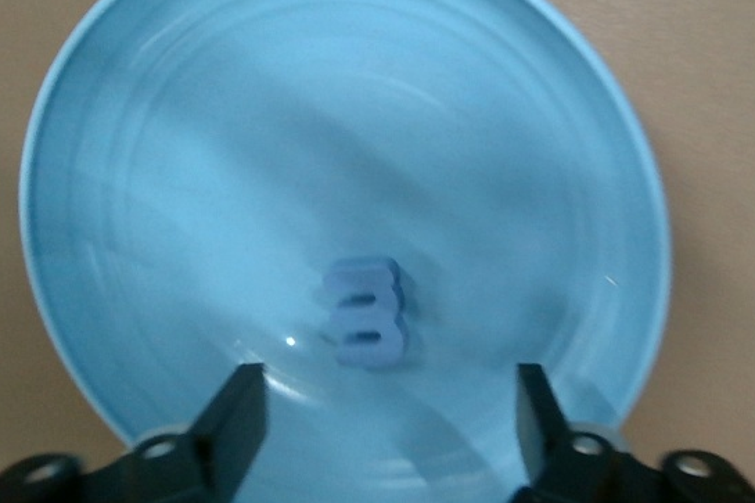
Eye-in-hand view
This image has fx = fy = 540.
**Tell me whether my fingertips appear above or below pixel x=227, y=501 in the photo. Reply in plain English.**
The fingertips appear above pixel x=227, y=501 in the photo.

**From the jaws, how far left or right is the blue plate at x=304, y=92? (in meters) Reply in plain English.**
Roughly 0.026 meters to the left for the blue plate.

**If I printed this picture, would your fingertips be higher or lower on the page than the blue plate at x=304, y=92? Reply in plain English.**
In the picture, the fingertips appear lower than the blue plate at x=304, y=92.

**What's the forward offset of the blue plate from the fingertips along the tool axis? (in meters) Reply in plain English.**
Looks like 0.008 meters.

